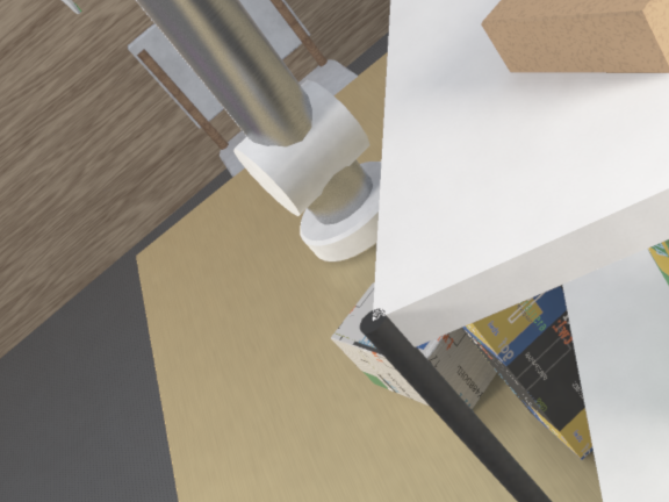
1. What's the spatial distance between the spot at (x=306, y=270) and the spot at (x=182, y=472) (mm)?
About 269 mm.
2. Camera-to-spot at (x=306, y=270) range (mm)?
About 1037 mm.
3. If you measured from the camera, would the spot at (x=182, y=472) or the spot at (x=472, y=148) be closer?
The spot at (x=472, y=148).
